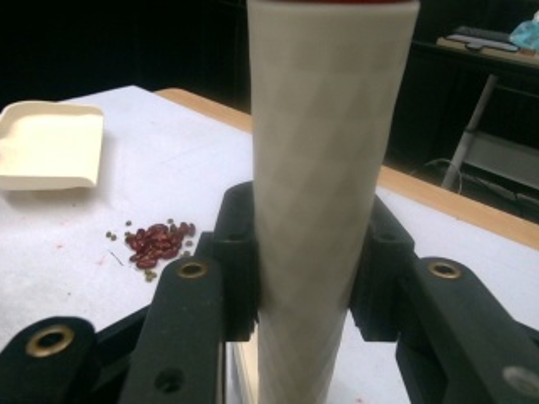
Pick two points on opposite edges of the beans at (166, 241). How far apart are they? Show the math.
Actual span ≈ 5.4 cm
Edges: (133, 253), (191, 234)
Span in pixels = √((191 − 133)² + (253 − 234)²) = 61 px
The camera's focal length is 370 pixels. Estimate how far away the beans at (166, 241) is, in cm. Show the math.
Distance = focal length × actual span / span in pixels = 370 × 5.4 / 61 = 32.8 cm
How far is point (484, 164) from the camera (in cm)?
153.9
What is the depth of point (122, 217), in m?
0.357
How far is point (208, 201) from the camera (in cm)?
39.5
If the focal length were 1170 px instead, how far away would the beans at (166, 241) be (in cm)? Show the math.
Distance = focal length × actual span / span in pixels = 1170 × 5.4 / 61 = 103.6 cm
